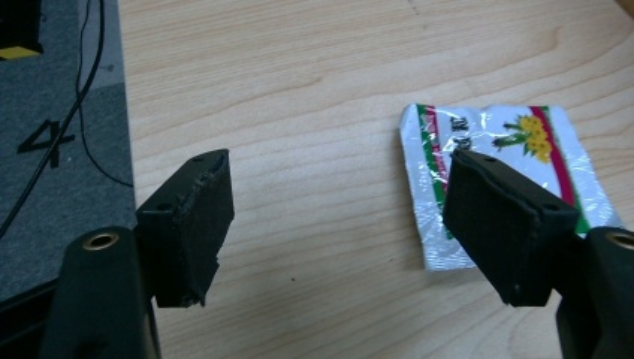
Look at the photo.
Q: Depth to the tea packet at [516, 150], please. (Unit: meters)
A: 0.129 meters from the camera.
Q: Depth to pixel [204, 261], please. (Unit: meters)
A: 0.082 meters from the camera.
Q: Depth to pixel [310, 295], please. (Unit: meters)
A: 0.116 meters from the camera.
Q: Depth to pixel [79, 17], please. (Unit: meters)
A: 1.098 meters from the camera.
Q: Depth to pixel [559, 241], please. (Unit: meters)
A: 0.069 meters from the camera.
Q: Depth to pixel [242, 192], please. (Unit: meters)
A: 0.131 meters from the camera.
